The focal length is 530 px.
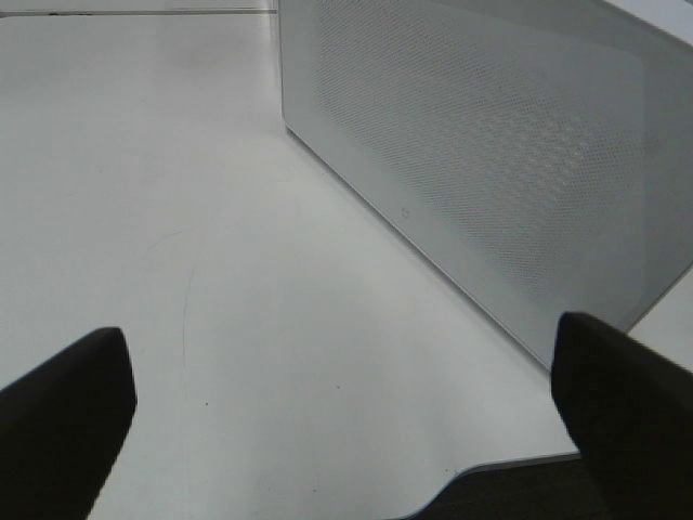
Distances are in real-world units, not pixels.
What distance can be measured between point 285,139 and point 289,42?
0.108 m

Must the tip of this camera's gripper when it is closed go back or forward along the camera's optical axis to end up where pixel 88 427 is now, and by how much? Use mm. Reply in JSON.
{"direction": "back", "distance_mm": 19}

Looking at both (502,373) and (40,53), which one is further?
(40,53)

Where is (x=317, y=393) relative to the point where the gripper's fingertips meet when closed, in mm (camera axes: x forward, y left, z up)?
(259, 19, -80)

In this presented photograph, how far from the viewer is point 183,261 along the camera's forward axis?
0.447 meters

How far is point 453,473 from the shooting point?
1.150 ft

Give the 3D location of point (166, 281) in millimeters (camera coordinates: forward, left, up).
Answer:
(433, 144, -36)

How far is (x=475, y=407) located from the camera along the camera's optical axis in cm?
38.0

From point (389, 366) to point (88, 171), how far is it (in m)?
0.335

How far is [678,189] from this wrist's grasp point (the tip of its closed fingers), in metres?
0.204

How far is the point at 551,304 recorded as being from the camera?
0.351m

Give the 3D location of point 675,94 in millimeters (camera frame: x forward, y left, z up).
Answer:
(228, -140, 60)

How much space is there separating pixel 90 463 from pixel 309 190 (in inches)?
16.30

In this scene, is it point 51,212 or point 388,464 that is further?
point 51,212

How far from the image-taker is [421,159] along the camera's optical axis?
39.2cm

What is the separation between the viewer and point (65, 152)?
522 mm

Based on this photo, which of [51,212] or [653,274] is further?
[51,212]

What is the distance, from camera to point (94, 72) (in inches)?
23.90

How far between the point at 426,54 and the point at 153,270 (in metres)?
0.271

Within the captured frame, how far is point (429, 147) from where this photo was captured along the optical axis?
379mm

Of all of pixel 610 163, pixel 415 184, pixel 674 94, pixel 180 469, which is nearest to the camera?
pixel 674 94

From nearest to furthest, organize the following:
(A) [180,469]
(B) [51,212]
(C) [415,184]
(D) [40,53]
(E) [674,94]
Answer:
1. (E) [674,94]
2. (A) [180,469]
3. (C) [415,184]
4. (B) [51,212]
5. (D) [40,53]

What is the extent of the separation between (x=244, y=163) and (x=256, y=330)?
0.619 feet

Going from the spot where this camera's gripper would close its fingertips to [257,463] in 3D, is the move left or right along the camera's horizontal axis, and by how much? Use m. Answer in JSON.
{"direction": "left", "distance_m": 0.056}

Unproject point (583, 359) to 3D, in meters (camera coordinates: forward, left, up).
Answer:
(0.108, -0.048, -0.025)

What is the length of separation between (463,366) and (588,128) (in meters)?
0.202

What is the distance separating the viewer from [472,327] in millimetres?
421
